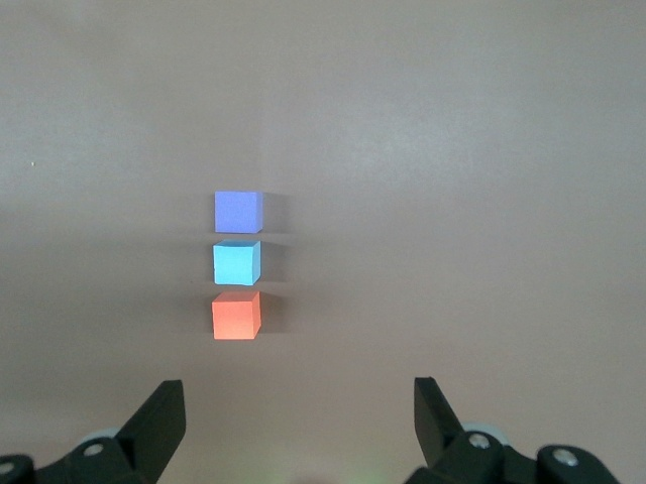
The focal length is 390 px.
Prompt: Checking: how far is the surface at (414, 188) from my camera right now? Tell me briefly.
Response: 24.2 inches from the camera.

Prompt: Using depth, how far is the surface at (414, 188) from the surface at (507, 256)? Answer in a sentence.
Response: I'd say 7.5 inches.

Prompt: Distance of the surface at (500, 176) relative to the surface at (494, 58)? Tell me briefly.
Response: Roughly 6.9 inches.

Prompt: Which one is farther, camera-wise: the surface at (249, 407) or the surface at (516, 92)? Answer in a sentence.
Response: My answer is the surface at (249, 407).

